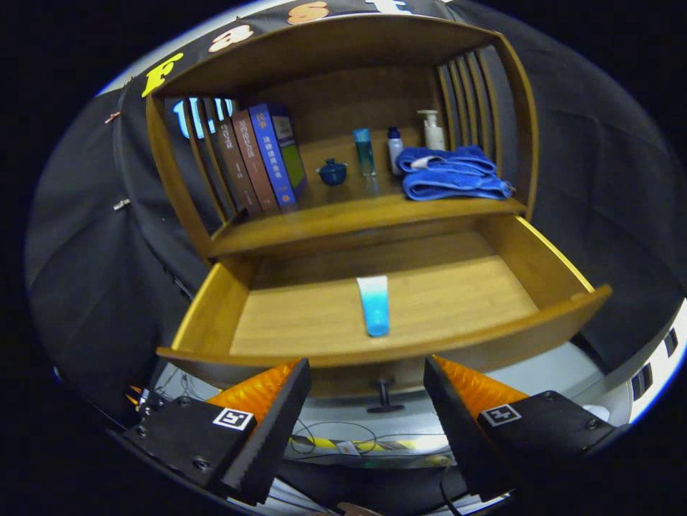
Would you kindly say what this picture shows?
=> The picture shows a gripper in front of a wooden shelf unit with an open drawer, holding books, bottles, blue cloth and a few other small items.
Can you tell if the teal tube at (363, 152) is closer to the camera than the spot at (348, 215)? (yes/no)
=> No
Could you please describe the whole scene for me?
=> A wooden unit stands in front of dark fabric, with books, a small lidded pot, bottles and folded blue cloth on its shelf. Below the shelf, an open drawer holds a single blue and white tube. Two black gripper jaws with orange inner parts reach in from the bottom of the view, and colourful letters can be seen on the fabric behind the unit.
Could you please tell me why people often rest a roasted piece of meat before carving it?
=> Resting helps the meat keep more of its juices when it is cut.
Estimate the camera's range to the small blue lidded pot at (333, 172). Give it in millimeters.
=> 487 mm
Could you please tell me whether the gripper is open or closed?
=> The gripper is open, with a gap between its two jaws.
